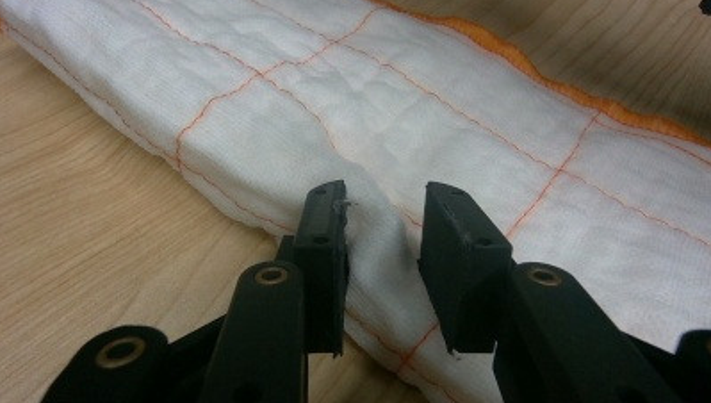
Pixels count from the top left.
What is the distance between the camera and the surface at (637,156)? Looks like 0.136 meters.
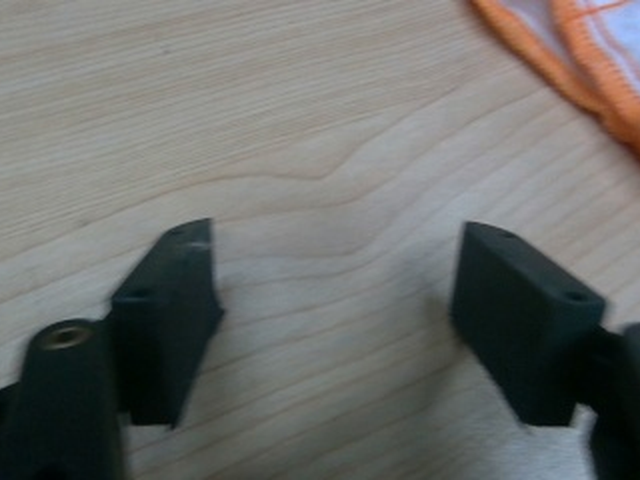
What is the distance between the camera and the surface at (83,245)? Looks like 0.112 meters.
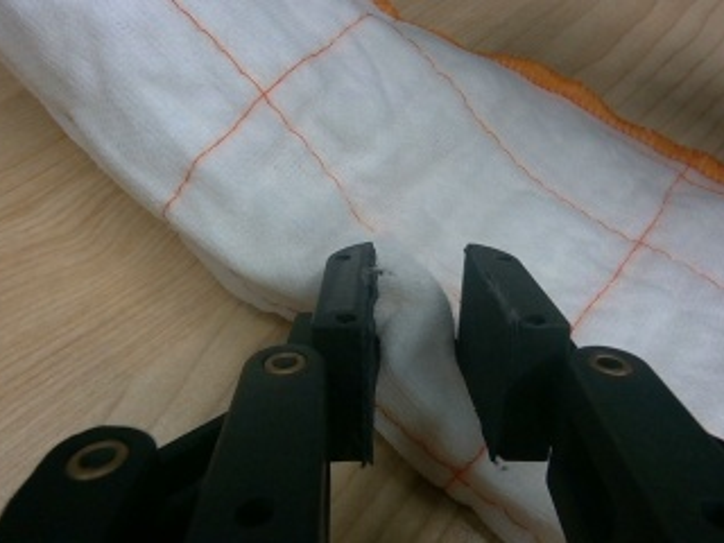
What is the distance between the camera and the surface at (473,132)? Looks like 0.145 meters.
